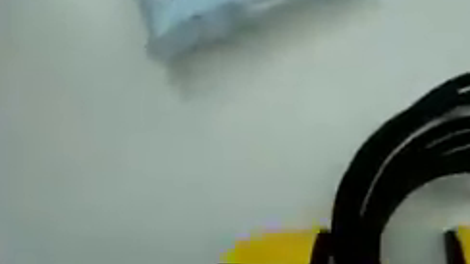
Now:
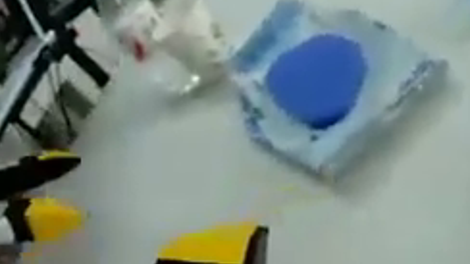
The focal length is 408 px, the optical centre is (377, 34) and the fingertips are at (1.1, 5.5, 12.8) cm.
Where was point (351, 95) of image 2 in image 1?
out of view
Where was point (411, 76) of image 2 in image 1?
out of view
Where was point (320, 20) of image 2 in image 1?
out of view
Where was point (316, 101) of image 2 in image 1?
out of view
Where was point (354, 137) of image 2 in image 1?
[213, 13]
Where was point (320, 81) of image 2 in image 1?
out of view
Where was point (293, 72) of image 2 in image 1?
out of view
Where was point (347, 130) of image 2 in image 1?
out of view
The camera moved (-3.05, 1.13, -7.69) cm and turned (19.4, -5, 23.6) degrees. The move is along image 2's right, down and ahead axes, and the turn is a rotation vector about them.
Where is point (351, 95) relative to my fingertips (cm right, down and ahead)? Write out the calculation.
Match in image 1: out of view, so can't triangulate
Estimated depth ≈ 28.0 cm
Right of the camera = (x - centre x) * depth / focal length = (351 - 377) * 28.0 / 408 = -1.8 cm
Down from the camera = (y - centre y) * depth / focal length = (95 - 34) * 28.0 / 408 = 4.2 cm
From the fingertips = (right, down, depth) - fingertips = (-1.8, 4.2, 28.0) - (1.1, 5.5, 12.8) = (-2.9, -1.3, 15.2) cm
Would closing now pinch that exact spot? no
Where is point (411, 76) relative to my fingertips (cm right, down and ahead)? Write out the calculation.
Match in image 1: out of view, so can't triangulate
Estimated depth ≈ 26.4 cm
Right of the camera = (x - centre x) * depth / focal length = (411 - 377) * 26.4 / 408 = 2.2 cm
Down from the camera = (y - centre y) * depth / focal length = (76 - 34) * 26.4 / 408 = 2.7 cm
From the fingertips = (right, down, depth) - fingertips = (2.2, 2.7, 26.4) - (1.1, 5.5, 12.8) = (1.1, -2.8, 13.6) cm
Would closing now pinch that exact spot? no
